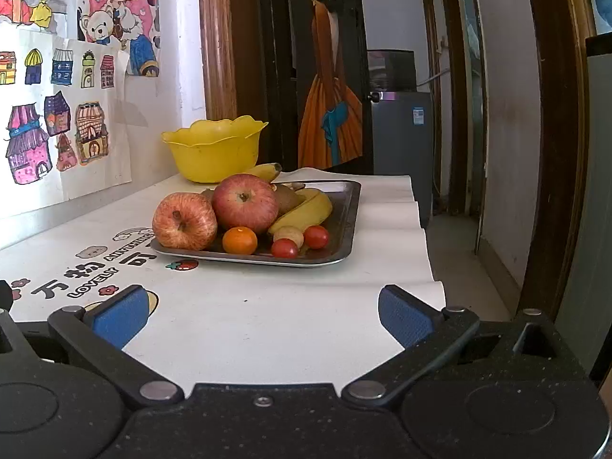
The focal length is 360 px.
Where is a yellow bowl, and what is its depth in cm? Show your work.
Location: (207, 150)
Edges: (175, 162), (260, 133)
Size in the image = √((260 − 175)² + (162 − 133)²) = 90 px
Real size ≈ 16.9 cm
Distance = focal length × real size ÷ size in the image = 360 × 16.9 ÷ 90 = 67.6 cm
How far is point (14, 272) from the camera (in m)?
0.30
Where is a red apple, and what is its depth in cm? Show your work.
Location: (242, 199)
Edges: (212, 197), (278, 207)
Size in the image = √((278 − 212)² + (207 − 197)²) = 67 px
Real size ≈ 6.8 cm
Distance = focal length × real size ÷ size in the image = 360 × 6.8 ÷ 67 = 36.5 cm
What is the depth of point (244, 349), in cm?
20.1
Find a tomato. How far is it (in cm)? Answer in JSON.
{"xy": [316, 236], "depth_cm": 33.5}
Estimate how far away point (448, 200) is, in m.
2.37
